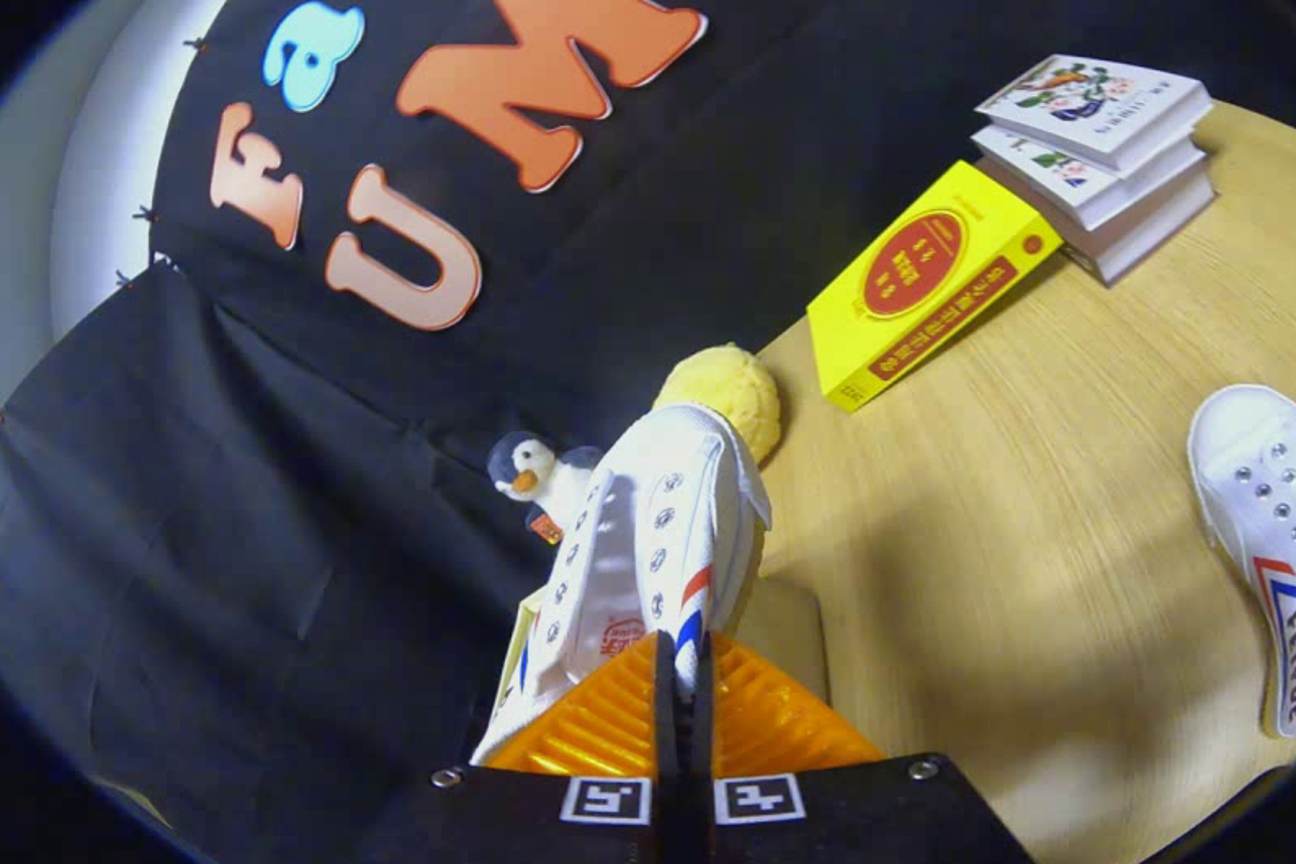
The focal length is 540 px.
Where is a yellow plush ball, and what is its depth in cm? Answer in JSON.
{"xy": [729, 396], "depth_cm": 52.2}
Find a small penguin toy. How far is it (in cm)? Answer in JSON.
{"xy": [536, 471], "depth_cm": 70.1}
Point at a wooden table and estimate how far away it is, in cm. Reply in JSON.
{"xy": [1022, 539], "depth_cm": 28.1}
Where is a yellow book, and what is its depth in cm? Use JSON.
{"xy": [925, 283], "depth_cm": 42.6}
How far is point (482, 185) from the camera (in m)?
0.684
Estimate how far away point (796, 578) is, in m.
0.421
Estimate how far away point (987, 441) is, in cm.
35.3
